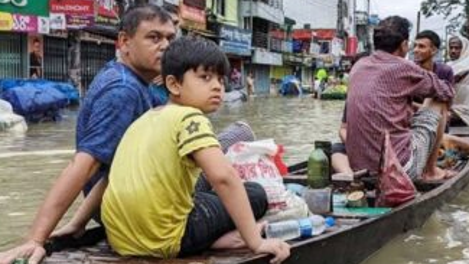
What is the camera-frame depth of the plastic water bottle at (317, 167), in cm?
506.6
